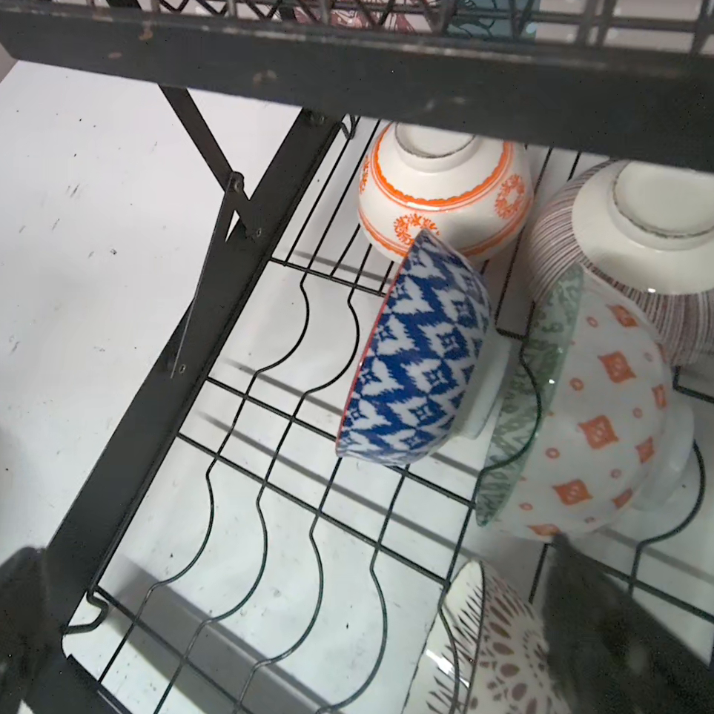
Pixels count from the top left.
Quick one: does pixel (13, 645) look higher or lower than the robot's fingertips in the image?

Lower

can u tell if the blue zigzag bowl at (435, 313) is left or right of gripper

Right

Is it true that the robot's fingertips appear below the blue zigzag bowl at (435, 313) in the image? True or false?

True

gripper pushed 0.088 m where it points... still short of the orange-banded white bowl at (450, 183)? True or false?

True

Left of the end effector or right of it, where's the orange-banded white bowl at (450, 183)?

Right

